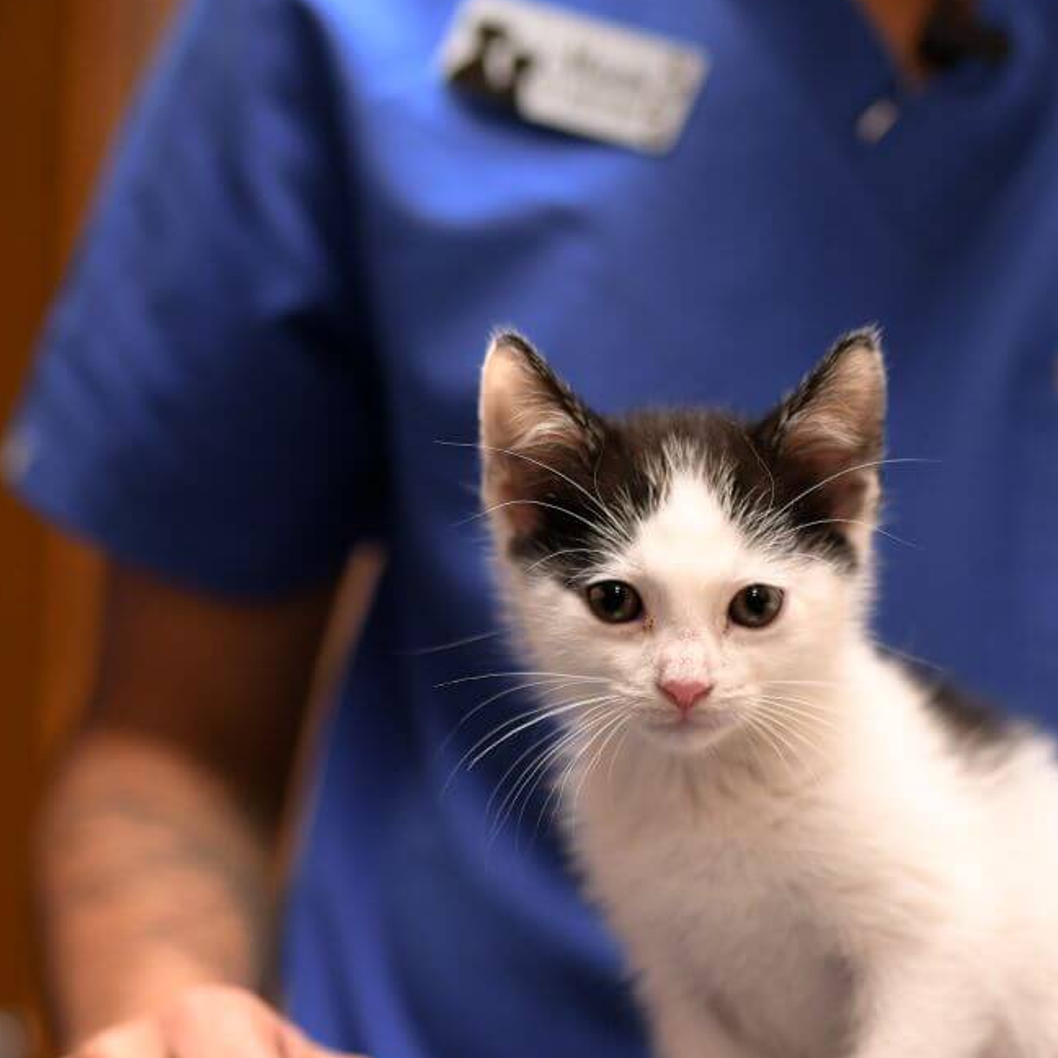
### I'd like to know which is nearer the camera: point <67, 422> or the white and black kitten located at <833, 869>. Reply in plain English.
Of point <67, 422> and the white and black kitten located at <833, 869>, nearest the camera position is the white and black kitten located at <833, 869>.

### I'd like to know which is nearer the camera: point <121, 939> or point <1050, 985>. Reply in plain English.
Of point <121, 939> and point <1050, 985>, nearest the camera position is point <1050, 985>.

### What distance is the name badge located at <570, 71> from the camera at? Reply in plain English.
Judging by eye, the name badge located at <570, 71> is 26.6 inches from the camera.

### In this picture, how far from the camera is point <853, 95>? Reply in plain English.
Seen from the camera, point <853, 95> lies at a depth of 26.9 inches.

